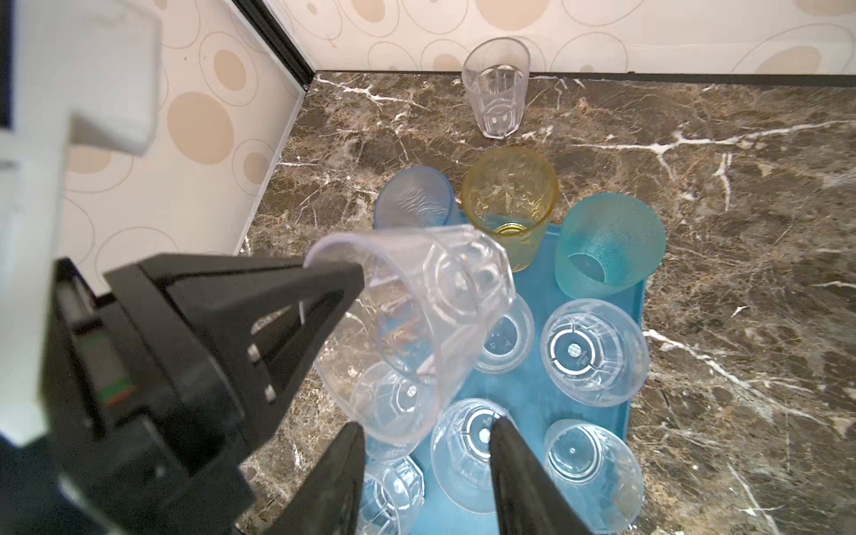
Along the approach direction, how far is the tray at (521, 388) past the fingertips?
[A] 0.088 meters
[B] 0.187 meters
B
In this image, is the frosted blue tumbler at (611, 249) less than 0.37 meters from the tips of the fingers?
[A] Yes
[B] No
A
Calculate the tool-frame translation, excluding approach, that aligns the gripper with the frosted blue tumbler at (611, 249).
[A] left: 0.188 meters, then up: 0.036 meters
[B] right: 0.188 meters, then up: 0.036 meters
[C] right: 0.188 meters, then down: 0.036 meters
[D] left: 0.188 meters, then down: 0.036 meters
C
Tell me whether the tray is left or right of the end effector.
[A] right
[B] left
A
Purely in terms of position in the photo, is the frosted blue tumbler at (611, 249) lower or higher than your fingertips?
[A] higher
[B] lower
A
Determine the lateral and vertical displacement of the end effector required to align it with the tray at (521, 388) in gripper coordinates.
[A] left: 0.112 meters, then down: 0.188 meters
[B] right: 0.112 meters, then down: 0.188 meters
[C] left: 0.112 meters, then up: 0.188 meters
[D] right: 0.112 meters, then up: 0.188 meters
B
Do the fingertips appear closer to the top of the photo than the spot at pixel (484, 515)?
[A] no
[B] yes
B
